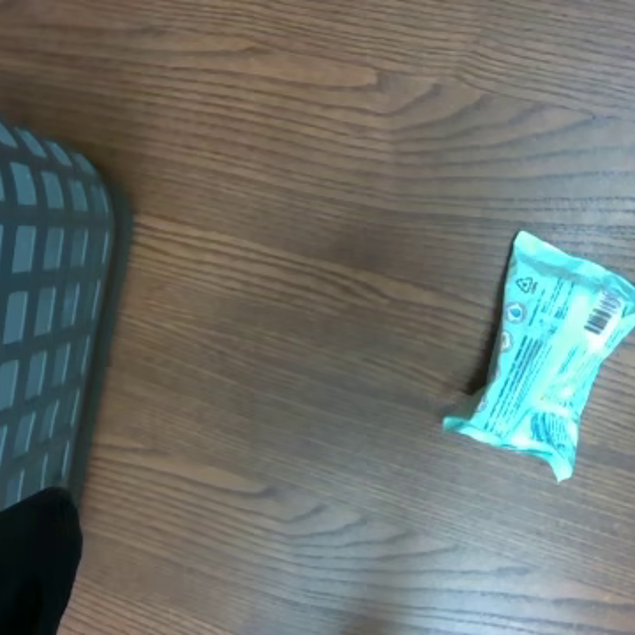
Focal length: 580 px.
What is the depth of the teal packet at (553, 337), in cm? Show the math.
Real size ≈ 12.0 cm
Endpoints: (503, 446), (588, 262)
Size in the image = √((588 − 503)² + (446 − 262)²) = 203 px
Distance from the camera = focal length × real size ÷ size in the image = 580 × 12.0 ÷ 203 = 34.3 cm
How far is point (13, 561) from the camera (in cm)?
8.0
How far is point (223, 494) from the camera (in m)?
0.410
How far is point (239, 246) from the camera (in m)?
0.385
